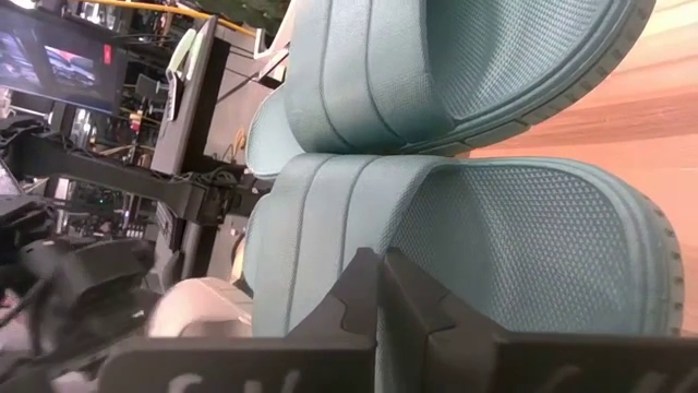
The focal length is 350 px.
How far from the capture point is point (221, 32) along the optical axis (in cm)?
90.2

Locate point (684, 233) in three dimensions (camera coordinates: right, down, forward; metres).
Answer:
(0.195, 0.020, 0.202)

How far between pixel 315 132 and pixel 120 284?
0.232m

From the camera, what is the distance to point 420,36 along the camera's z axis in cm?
12.7

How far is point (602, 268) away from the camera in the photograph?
0.091 metres

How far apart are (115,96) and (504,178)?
1197mm

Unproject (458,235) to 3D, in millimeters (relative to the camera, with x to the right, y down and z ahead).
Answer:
(39, 13, 123)

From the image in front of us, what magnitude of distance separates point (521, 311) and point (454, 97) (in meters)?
0.081

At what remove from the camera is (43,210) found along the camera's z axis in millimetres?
343

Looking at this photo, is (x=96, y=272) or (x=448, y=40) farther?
(x=96, y=272)

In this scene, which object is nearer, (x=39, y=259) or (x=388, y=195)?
(x=388, y=195)

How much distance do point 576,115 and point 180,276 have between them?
3.108 feet

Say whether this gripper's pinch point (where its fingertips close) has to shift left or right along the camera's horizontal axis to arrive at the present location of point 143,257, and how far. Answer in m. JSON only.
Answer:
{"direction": "left", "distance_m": 0.182}

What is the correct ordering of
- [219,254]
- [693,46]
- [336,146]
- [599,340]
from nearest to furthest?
[599,340]
[336,146]
[693,46]
[219,254]

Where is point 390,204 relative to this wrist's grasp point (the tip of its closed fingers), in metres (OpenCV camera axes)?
(0.004, -0.017, 0.006)

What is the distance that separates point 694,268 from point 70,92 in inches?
53.45

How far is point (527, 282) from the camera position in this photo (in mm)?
107

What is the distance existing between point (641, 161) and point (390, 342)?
9.22 inches

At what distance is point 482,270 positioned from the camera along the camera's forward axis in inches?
4.64

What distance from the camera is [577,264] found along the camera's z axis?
0.096 meters

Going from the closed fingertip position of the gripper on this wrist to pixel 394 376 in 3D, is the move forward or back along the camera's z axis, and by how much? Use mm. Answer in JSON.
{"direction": "back", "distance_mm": 24}

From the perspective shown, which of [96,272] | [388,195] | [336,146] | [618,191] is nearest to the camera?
[618,191]

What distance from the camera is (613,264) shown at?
89 mm

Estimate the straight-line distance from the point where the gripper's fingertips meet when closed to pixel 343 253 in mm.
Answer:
21

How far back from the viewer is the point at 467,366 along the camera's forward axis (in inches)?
1.88

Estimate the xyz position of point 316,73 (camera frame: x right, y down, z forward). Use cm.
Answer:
(-1.4, -5.8, 16.4)

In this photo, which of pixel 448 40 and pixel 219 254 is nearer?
pixel 448 40
